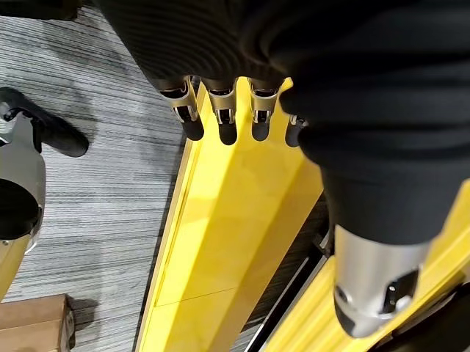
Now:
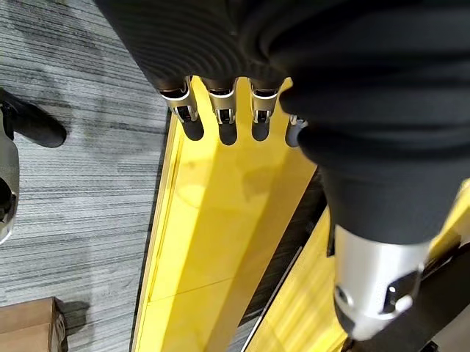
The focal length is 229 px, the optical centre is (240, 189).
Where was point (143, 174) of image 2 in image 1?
[157, 183]
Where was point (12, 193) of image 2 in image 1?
[39, 206]
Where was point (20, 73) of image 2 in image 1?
[50, 89]
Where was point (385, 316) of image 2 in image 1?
on the gripper
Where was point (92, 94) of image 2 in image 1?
[114, 109]
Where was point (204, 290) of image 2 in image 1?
[208, 298]
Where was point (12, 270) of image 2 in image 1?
[29, 267]
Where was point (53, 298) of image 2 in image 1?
[65, 295]
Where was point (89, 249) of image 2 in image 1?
[102, 251]
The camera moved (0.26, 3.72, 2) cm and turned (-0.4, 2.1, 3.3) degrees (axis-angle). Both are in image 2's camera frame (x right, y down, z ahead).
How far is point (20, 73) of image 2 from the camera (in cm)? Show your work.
Match in image 1: (50, 89)
Lens distortion: small
Corrected for the turn = (50, 89) rotated by (0.4, -2.1, -3.3) degrees = (29, 96)
Shift in y = 96 - 73 = 23 px
Pixels from centre = 96 - 189 = -93 px
Depth = (focal length × move down - pixels from centre × move ahead) / shift = (229 × 3.72 - (-93) × 2) / 23 = (851.88 - (-186)) / 23 = 1037.88 / 23 = 45.1 cm
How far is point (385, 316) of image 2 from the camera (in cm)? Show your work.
Match in image 1: it moves with the camera, so can't triangulate
Estimated depth ≈ 7.0 cm
